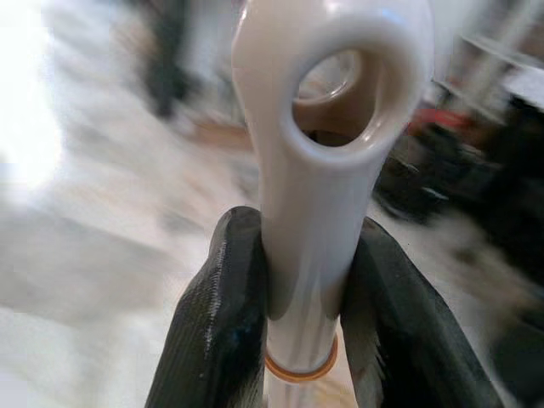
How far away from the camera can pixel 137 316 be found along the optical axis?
87.8 centimetres

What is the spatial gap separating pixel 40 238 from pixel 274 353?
1.085 m

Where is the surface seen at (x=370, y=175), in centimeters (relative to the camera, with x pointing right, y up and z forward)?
(1.7, 0.5, 6.2)

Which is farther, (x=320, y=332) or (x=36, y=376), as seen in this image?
(x=36, y=376)

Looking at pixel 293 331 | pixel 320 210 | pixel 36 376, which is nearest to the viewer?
pixel 320 210

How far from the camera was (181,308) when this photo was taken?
0.062m

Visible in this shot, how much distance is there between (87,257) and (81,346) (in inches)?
9.75

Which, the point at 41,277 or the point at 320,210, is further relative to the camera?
the point at 41,277

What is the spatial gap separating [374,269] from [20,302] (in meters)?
1.022

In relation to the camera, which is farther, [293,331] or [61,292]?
[61,292]

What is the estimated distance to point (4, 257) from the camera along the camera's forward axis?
2.922 feet

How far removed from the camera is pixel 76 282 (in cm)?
89.6

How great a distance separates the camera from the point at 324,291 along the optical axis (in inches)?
3.05

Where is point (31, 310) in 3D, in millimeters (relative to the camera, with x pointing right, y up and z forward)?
(-591, -256, 827)

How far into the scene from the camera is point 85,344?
0.812m

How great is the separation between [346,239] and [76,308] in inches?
38.22

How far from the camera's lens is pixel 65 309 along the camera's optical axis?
846mm

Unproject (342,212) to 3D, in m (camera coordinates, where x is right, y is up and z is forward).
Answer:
(0.012, -0.002, 0.064)

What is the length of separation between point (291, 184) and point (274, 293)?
0.103ft

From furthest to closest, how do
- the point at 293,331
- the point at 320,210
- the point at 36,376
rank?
the point at 36,376 > the point at 293,331 > the point at 320,210

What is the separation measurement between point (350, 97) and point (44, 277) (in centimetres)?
104.3

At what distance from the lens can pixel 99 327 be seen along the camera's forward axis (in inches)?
33.05

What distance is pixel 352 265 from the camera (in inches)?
3.01
